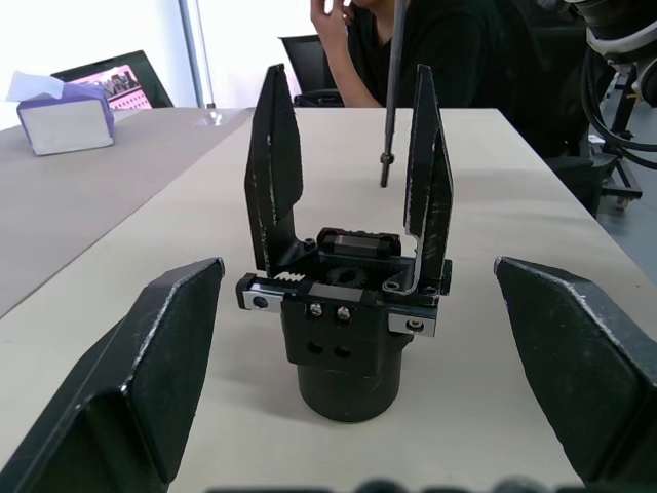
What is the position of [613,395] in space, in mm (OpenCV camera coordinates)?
(44, 24, 62)

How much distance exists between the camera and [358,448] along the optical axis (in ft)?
0.529

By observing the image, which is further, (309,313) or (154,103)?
(154,103)

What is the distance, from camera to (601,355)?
0.065 metres

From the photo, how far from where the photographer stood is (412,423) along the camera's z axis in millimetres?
171

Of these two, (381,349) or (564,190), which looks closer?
(381,349)

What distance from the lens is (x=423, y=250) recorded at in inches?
5.36

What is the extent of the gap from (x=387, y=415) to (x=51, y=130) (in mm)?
525

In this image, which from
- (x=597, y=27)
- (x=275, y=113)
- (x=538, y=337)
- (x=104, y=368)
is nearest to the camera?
(x=104, y=368)

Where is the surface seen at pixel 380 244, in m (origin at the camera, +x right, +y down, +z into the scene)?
(0.021, 0.000, 0.168)

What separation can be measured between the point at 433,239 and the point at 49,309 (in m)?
0.240

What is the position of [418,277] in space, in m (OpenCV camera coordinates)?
(0.031, 0.011, 0.138)

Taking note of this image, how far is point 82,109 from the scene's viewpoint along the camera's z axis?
0.498 meters

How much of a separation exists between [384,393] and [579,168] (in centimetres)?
87.6

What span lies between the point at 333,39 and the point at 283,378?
2.707 feet

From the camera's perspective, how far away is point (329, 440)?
0.165m

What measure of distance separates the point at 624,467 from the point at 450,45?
88.9 cm

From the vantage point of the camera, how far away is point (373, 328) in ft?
0.438

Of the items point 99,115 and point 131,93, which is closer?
point 99,115

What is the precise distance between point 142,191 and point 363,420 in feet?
1.100

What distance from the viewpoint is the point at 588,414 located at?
0.222ft

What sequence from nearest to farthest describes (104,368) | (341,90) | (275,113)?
(104,368), (275,113), (341,90)

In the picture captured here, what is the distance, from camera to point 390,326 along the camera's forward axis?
0.142 m
